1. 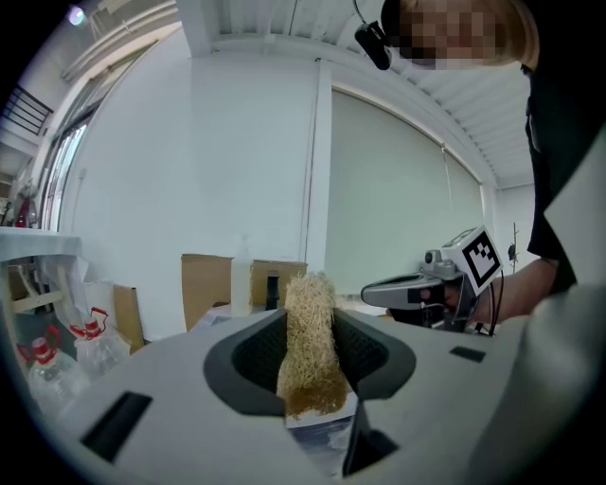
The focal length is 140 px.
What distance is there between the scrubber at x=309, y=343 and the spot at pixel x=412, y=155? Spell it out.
one hundred eighty-three centimetres
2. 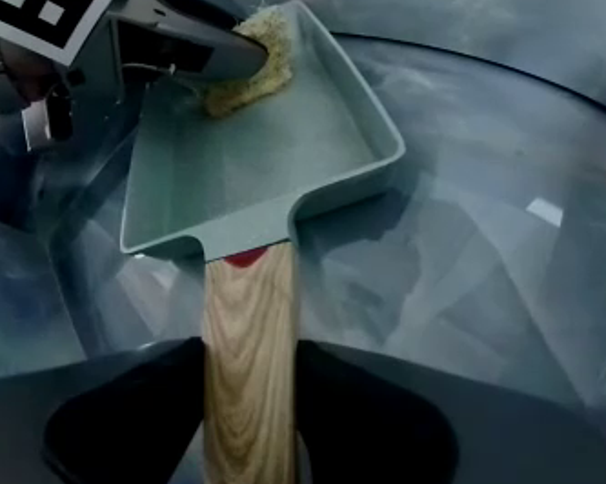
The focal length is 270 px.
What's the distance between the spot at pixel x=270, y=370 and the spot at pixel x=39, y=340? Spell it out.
seventeen centimetres
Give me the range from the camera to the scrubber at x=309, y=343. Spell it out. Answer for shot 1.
ten centimetres
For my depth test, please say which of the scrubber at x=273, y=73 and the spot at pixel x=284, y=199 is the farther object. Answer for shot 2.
the scrubber at x=273, y=73
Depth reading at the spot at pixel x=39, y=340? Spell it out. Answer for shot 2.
thirteen centimetres
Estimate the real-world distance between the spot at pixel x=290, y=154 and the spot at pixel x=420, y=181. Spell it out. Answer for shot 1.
one hundred thirty-six centimetres
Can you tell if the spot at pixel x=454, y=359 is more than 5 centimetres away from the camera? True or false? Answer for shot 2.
true
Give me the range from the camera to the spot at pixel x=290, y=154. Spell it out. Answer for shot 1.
seventy-one centimetres
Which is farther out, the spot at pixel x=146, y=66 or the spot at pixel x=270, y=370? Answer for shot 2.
the spot at pixel x=146, y=66
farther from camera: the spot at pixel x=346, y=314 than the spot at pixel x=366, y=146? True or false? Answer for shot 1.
false
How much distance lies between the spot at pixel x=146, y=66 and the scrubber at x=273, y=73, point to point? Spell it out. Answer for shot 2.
ten centimetres
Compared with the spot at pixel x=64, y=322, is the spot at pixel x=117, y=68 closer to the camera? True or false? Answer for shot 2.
true
